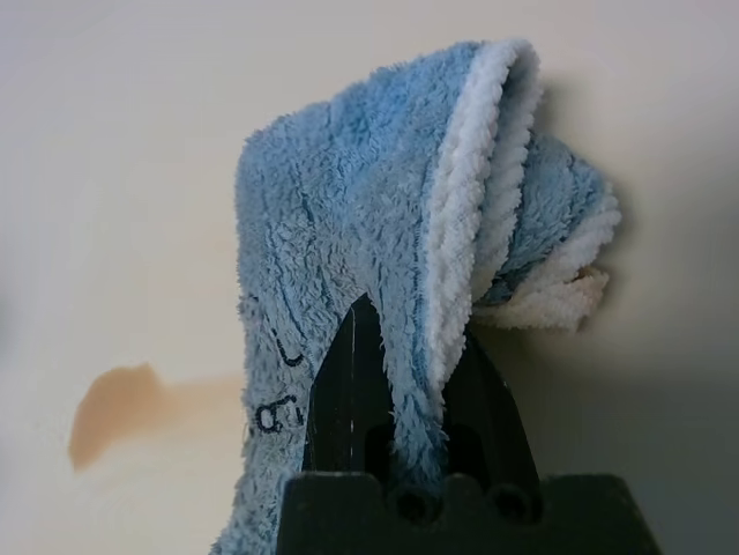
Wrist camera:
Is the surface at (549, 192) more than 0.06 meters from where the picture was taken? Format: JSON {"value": true}
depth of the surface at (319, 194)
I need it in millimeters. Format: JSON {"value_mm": 126}
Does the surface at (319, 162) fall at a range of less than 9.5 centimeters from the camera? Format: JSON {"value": false}
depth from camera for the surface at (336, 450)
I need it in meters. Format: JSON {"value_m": 0.077}
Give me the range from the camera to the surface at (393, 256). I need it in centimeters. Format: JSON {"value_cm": 10.2}
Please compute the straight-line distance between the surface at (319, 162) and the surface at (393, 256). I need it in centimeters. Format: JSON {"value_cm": 4.2}
